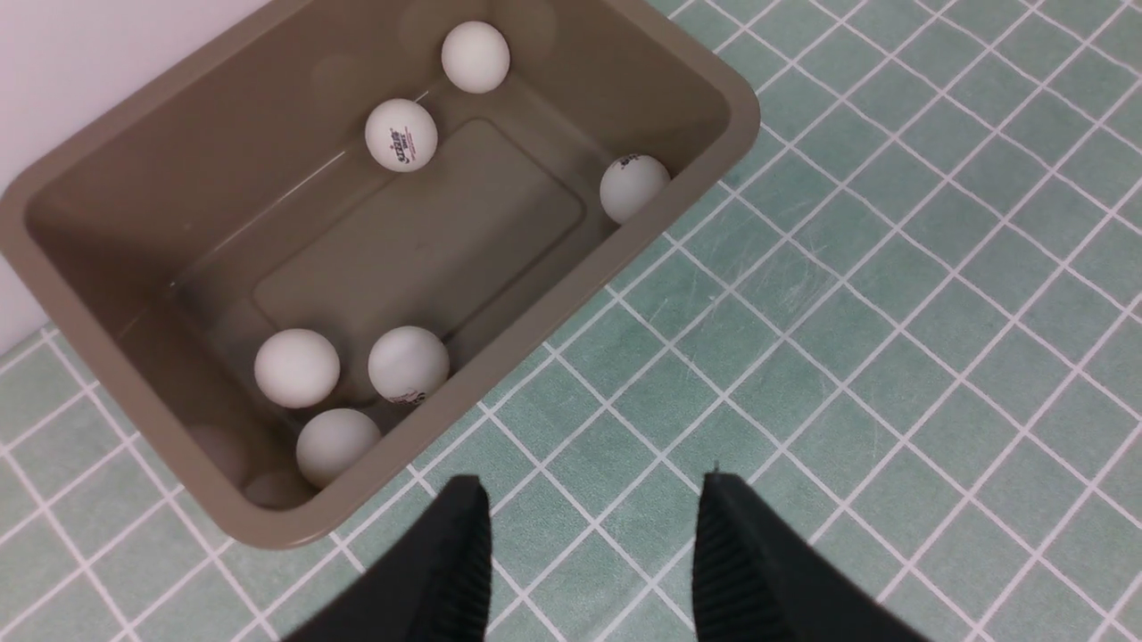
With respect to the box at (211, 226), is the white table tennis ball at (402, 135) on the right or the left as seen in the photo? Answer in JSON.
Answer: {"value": "right"}
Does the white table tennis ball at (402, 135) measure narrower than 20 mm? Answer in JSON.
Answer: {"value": false}
